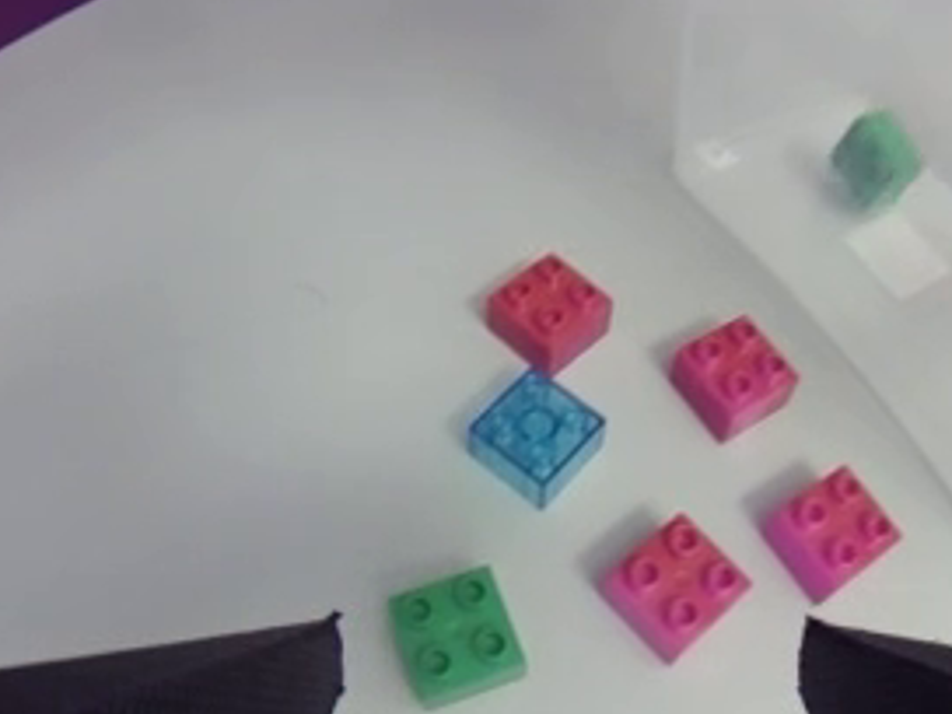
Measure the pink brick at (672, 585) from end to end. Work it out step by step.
True size ≈ 3.4 cm
Edges: (631, 625), (715, 546)
Size in the image = √((715 − 631)² + (625 − 546)²) = 115 px
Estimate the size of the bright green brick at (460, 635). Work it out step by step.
True size ≈ 3.3 cm
Edges: (400, 656), (510, 619)
Size in the image = √((510 − 400)² + (656 − 619)²) = 116 px
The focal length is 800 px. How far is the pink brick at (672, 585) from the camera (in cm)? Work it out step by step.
Distance = focal length × true size ÷ size in the image = 800 × 3.4 ÷ 115 = 23.7 cm
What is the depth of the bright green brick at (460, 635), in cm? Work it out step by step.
Distance = focal length × true size ÷ size in the image = 800 × 3.3 ÷ 116 = 22.8 cm
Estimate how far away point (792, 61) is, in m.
0.23
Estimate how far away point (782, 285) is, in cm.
31.2
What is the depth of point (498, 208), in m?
0.32
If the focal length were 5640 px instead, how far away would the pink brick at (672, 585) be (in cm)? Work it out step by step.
Distance = focal length × true size ÷ size in the image = 5640 × 3.4 ÷ 115 = 166.7 cm
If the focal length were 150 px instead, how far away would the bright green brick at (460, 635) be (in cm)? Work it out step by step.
Distance = focal length × true size ÷ size in the image = 150 × 3.3 ÷ 116 = 4.3 cm
